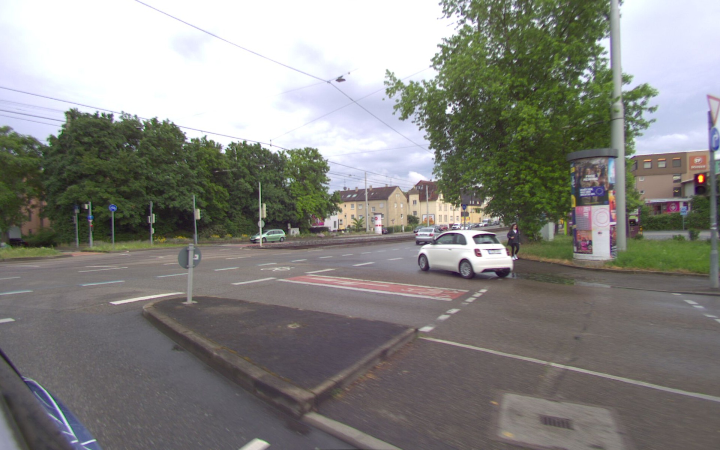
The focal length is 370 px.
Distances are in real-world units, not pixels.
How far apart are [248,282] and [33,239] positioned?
5475 cm

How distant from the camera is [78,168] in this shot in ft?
115

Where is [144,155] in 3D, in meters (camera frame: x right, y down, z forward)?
(-21.21, -6.72, 37.81)

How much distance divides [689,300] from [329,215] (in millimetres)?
54546

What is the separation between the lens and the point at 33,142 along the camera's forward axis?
3711 centimetres

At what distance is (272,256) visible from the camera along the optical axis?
20.6m

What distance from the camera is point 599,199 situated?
13195 mm

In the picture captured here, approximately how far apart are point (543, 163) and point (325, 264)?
1150 centimetres

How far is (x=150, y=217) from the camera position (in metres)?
41.3

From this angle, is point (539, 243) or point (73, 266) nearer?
point (73, 266)

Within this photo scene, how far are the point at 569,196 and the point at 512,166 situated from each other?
112 inches

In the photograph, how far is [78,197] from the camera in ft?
108

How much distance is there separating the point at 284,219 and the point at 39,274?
1635 inches

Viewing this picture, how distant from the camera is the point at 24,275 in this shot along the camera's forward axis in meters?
12.2

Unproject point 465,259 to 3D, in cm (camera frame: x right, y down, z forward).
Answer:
(350, 109, 1180)

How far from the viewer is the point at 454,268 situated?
1227cm

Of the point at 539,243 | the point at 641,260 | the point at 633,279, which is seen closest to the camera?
the point at 633,279

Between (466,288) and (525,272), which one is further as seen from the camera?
(525,272)

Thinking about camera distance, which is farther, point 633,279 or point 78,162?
point 78,162

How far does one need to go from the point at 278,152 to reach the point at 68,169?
1221 inches

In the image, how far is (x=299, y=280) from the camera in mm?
10933

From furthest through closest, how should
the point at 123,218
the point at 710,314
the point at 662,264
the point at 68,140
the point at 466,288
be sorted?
the point at 68,140, the point at 123,218, the point at 662,264, the point at 466,288, the point at 710,314

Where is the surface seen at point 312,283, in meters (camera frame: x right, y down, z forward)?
(-1.17, 1.63, 10.49)
